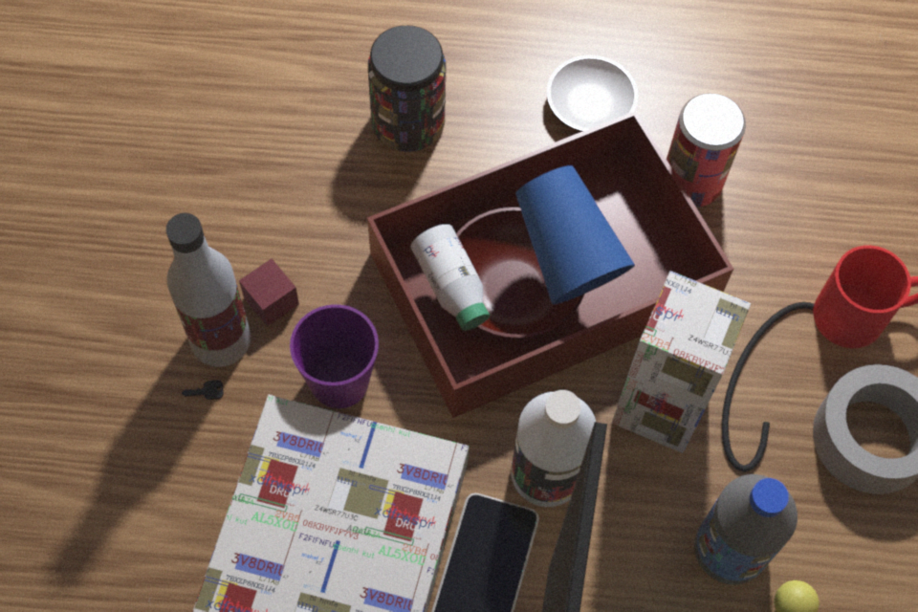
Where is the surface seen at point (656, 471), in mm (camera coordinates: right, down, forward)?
(190, 160, 1321)

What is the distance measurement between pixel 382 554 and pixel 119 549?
0.829ft

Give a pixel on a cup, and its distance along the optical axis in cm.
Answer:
(570, 235), 128.1 cm

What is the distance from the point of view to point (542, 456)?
1193mm

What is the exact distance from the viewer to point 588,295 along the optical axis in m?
1.397

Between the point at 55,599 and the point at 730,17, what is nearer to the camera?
the point at 55,599

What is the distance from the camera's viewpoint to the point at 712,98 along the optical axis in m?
1.360

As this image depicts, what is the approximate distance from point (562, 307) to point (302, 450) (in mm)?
301

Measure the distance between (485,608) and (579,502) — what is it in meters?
0.435

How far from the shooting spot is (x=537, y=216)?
4.255 feet

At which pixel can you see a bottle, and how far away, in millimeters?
(451, 275), 1309 millimeters

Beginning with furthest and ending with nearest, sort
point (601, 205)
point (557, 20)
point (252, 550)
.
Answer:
point (557, 20) → point (601, 205) → point (252, 550)

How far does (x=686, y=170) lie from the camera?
1.387 m

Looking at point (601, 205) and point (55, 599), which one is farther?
point (601, 205)

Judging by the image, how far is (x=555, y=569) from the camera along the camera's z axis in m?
1.020

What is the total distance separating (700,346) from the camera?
1161mm

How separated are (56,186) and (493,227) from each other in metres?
0.461

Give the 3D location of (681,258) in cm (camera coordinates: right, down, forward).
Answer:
(22.9, -4.9, 141.7)

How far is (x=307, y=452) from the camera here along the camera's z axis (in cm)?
126.5
